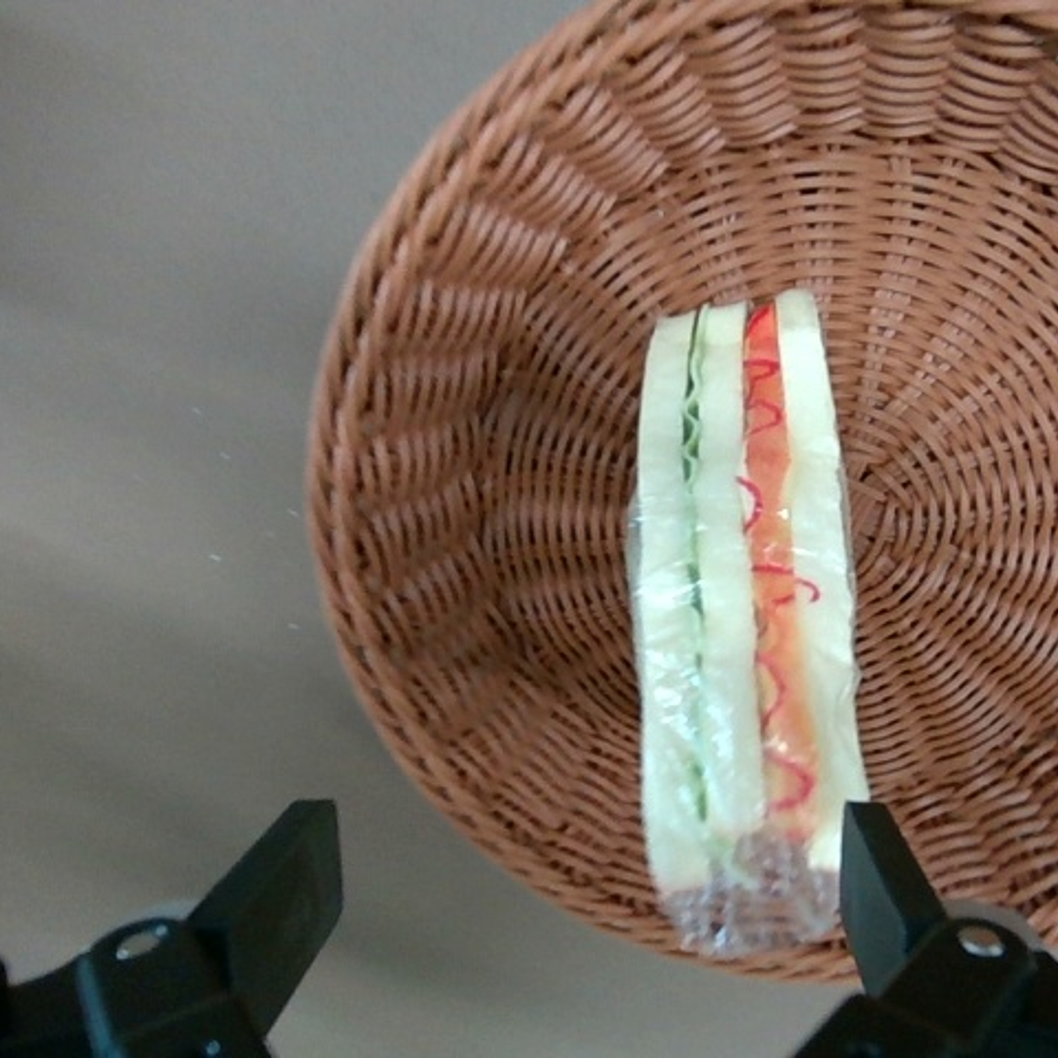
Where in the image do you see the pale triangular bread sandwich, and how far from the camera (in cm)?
x=746, y=638, 19 centimeters
